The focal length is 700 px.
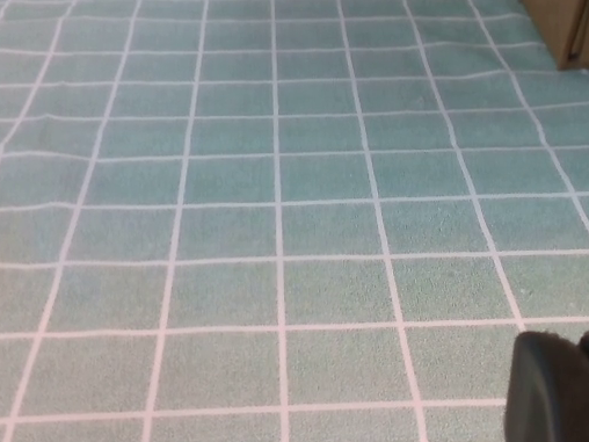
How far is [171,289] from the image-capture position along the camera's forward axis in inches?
11.63

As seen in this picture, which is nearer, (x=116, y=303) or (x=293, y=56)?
(x=116, y=303)

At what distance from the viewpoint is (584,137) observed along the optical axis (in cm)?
37.0

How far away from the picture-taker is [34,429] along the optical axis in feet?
0.808

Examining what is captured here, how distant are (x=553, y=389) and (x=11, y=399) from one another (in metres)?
0.215

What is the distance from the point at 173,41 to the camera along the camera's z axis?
46.4 centimetres

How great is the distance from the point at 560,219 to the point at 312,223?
0.371ft

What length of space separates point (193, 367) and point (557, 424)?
0.193 metres

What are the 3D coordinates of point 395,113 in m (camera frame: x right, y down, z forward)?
(0.056, -0.060, 0.393)

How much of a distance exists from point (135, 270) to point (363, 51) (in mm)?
224

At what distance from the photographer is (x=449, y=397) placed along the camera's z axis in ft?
0.823

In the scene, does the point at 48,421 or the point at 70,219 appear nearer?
the point at 48,421

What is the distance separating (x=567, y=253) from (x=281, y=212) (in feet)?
0.421

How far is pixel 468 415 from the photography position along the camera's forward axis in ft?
0.804

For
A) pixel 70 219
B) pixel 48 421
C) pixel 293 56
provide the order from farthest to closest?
pixel 293 56
pixel 70 219
pixel 48 421

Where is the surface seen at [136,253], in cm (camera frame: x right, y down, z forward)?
(-7.0, 1.4, 31.2)

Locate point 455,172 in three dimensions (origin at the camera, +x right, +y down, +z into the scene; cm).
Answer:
(8.0, -2.4, 35.2)

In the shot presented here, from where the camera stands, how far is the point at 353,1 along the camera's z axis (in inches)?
19.82

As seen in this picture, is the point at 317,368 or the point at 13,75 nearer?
the point at 317,368

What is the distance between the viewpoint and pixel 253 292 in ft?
0.959

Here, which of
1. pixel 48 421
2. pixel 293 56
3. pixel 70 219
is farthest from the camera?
pixel 293 56

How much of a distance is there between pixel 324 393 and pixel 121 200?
14.7cm

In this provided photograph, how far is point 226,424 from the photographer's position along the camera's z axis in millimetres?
245
